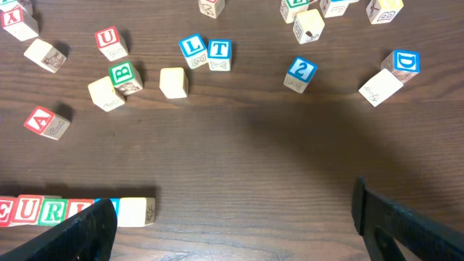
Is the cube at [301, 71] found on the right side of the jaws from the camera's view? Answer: yes
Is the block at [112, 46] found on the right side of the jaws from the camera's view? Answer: no
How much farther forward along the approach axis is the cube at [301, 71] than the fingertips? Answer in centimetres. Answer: 22.7
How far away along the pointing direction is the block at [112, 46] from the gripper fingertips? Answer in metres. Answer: 0.269
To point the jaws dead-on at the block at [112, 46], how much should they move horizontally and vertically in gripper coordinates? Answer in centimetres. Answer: left by 16.5, then up by 4.1
